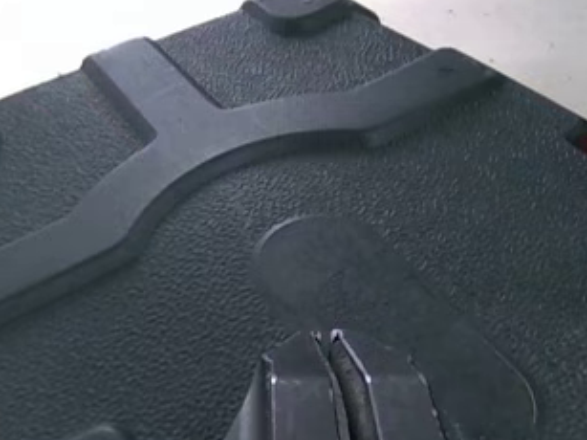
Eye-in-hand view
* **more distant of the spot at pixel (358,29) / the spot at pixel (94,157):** the spot at pixel (358,29)
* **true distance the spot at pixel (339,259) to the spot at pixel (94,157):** 66 mm
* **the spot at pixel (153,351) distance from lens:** 128 mm
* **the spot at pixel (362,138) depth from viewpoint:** 164 mm
